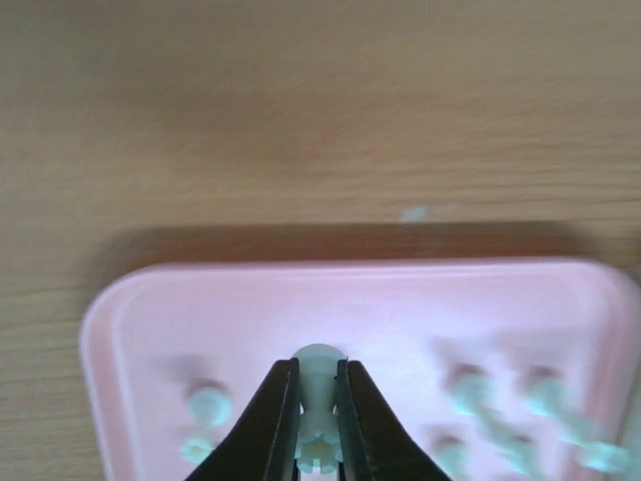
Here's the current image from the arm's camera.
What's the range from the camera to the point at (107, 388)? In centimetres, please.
approximately 15.8 centimetres
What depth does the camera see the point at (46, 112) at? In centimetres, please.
approximately 13.5 centimetres
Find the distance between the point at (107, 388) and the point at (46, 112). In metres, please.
approximately 0.107 metres
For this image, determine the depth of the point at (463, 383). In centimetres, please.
approximately 17.5 centimetres
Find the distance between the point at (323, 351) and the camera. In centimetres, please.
approximately 10.4 centimetres
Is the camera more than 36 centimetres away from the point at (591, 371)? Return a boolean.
false
